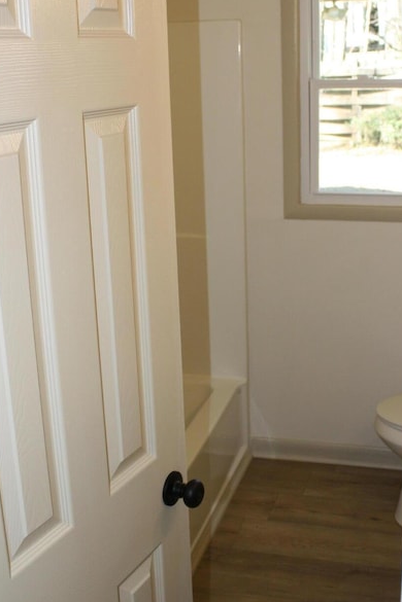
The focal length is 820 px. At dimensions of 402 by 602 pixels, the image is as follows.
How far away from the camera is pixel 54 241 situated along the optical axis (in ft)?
4.22

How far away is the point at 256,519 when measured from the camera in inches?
132

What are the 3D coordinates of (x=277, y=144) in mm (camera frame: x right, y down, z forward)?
(323, -659, 3445)

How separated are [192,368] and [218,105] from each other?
1.14 metres

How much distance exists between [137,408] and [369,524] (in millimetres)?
1983

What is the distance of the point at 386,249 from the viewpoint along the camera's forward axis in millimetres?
3405

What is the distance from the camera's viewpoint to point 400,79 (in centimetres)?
336

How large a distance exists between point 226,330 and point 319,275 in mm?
499

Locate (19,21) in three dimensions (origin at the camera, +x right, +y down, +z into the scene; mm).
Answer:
(-261, -402, 1178)

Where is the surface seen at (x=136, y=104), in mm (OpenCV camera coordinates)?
(-117, -358, 1491)

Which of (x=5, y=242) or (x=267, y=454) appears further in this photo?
(x=267, y=454)

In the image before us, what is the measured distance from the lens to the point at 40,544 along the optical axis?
134 cm

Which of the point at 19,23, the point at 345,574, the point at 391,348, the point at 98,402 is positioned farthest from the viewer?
the point at 391,348

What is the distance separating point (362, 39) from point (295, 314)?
1192 mm

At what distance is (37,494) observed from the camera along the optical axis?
1.31 metres

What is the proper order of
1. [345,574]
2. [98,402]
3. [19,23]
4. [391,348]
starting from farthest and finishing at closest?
[391,348] > [345,574] > [98,402] > [19,23]

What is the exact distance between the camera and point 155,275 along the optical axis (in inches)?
63.3

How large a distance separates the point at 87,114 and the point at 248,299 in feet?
7.77

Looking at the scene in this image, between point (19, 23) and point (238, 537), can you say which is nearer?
point (19, 23)

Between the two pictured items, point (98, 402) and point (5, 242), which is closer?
point (5, 242)

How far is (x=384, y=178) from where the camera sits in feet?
11.4

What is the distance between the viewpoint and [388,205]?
133 inches

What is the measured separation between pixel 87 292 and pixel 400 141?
238 cm
